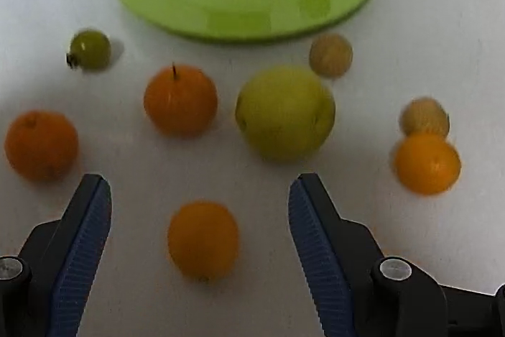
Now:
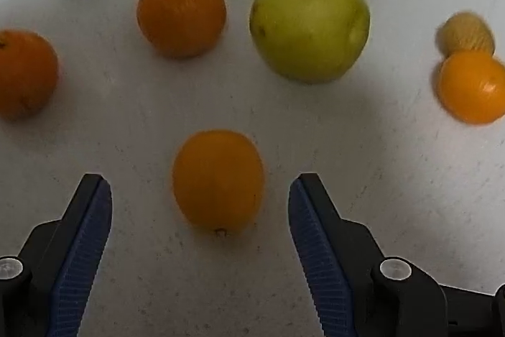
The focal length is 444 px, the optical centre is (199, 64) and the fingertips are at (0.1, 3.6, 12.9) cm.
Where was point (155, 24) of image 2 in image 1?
[158, 111]
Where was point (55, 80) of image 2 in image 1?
[75, 153]
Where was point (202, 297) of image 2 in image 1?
[191, 331]
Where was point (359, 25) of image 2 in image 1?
[324, 117]
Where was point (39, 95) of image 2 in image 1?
[62, 166]
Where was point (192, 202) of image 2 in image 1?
[184, 256]
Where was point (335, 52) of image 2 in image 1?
[302, 140]
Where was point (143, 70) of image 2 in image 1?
[147, 148]
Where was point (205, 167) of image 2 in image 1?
[195, 227]
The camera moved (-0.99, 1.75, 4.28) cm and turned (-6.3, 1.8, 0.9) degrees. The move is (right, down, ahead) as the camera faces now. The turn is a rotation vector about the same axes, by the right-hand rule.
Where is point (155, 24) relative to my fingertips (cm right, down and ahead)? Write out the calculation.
Same point in image 1: (158, 111)
Lens distortion: small
With the camera's turn undone = (158, 111) rotated by (6.3, -1.8, -0.9) degrees = (145, 63)
Disparity in y = 63 - 24 = 39 px
Pixels from centre = 63 - 64 = -1 px
Depth = (focal length · move down - pixels from centre · move ahead) / disparity = (444 · 1.75 - (-1) · 4.28) / 39 = (777 - (-4.28)) / 39 = 781.28 / 39 = 20.0 cm
Right of the camera = (x - centre x) · depth / focal length = (155 - 199) · 20.0 / 444 = -2.0 cm
Down from the camera = (y - centre y) · depth / focal length = (24 - 64) · 20.0 / 444 = -1.8 cm
From the fingertips = (right, down, depth) - fingertips = (-2.0, -1.8, 20.0) - (0.1, 3.6, 12.9) = (-2.1, -5.4, 7.1) cm
Would the fingertips close on that exact spot? no
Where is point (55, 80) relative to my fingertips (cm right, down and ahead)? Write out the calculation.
Same point in image 1: (75, 153)
Lens distortion: too large to triangulate
Estimated depth ≈ 19.7 cm
Right of the camera ≈ -6.6 cm
Down from the camera ≈ 0.7 cm
From the fingertips = (right, down, depth) - fingertips = (-6.6, 0.7, 19.7) - (0.1, 3.6, 12.9) = (-6.7, -2.9, 6.8) cm
Would the fingertips close on that exact spot? no
